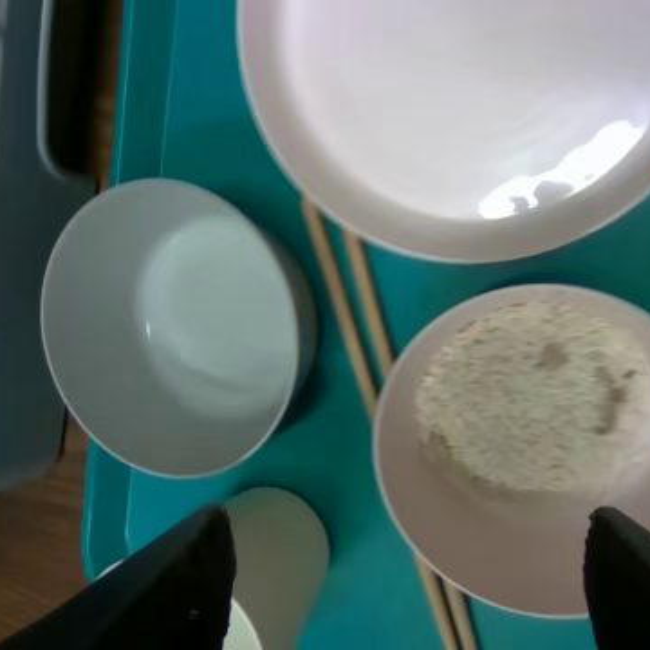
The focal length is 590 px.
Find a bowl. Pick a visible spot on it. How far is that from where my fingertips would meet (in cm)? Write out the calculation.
Where the fingertips would meet: pixel (405, 537), depth ≈ 9.5 cm
Bowl: pixel (177, 298), depth ≈ 27.8 cm
Ahead = object depth - fingertip depth = 27.8 - 9.5 = 18.3 cm
Right of the fingertips ≈ -10.8 cm
Down from the fingertips ≈ -4.6 cm
Total distance = √(ahead² + right² + down²) = √(18.3² + (-10.8)² + (-4.6)²) = 21.7 cm
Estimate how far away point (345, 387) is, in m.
0.267
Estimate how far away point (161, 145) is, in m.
0.274
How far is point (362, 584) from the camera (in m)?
0.280
